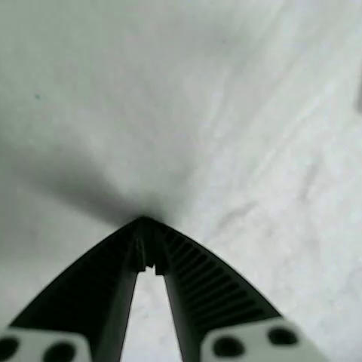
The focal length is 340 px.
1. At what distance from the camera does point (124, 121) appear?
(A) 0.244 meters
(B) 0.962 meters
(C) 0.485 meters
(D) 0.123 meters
(D) 0.123 meters
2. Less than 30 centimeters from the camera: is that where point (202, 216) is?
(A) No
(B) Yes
(B) Yes
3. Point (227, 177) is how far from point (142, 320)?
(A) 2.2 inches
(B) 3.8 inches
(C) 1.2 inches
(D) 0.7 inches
(B) 3.8 inches
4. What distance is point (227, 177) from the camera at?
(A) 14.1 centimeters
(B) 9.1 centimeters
(A) 14.1 centimeters
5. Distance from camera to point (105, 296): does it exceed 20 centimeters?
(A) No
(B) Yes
(A) No
